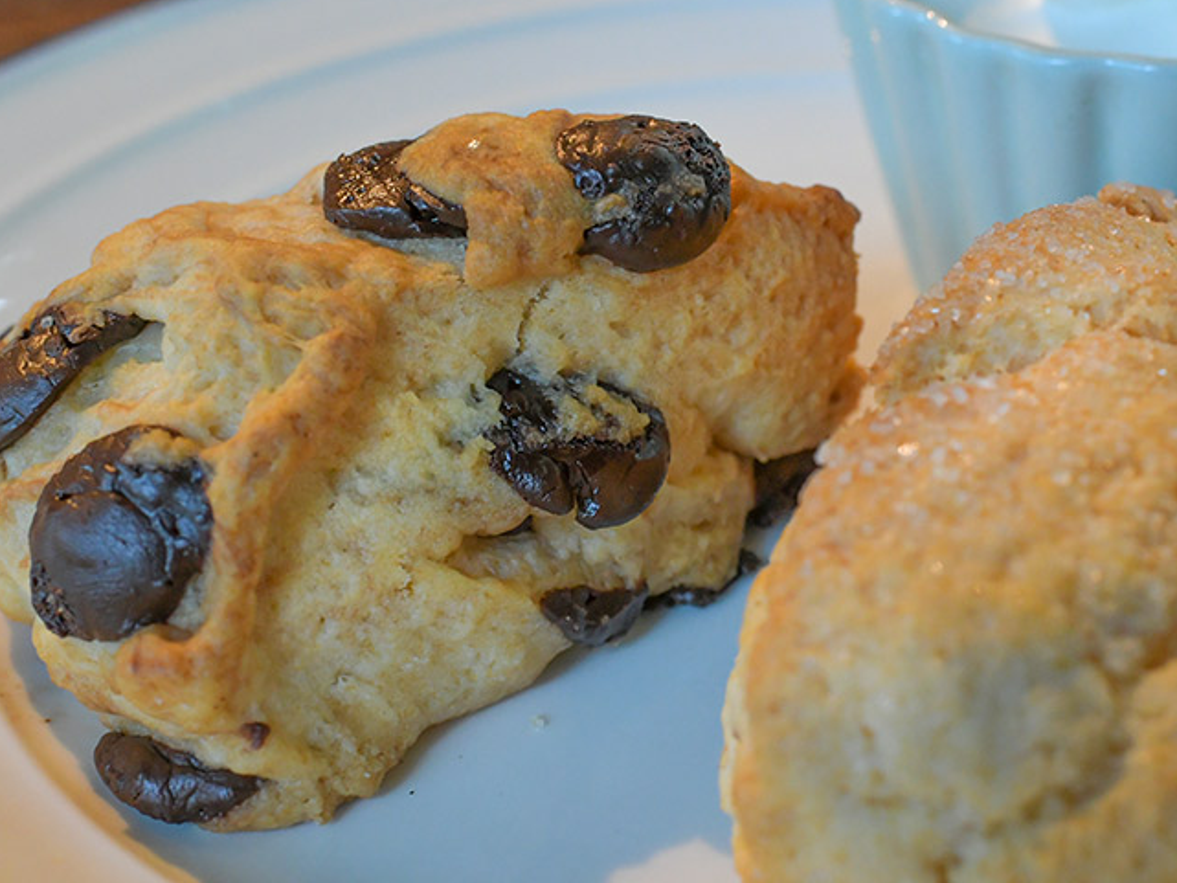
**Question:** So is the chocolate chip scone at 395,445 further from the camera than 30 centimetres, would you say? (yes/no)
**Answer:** No

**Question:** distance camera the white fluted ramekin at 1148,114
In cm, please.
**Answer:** 24.4 centimetres

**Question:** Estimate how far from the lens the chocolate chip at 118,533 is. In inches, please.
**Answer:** 7.6 inches

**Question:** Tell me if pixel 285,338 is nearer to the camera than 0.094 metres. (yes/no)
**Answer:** No

